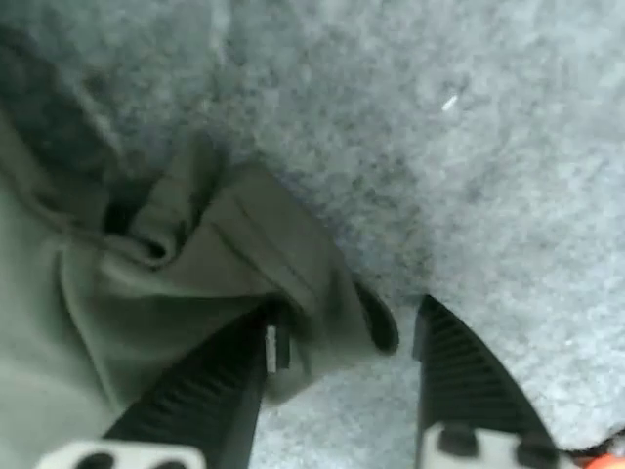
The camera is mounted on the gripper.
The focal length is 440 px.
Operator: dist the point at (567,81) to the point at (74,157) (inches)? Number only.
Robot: 4.2
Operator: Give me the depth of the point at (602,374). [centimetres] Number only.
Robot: 15.0
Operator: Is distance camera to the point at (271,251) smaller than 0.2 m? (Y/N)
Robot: Y.
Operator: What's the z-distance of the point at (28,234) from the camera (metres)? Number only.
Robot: 0.086
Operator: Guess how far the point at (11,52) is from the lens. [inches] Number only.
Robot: 3.2
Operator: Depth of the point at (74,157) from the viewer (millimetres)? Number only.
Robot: 94
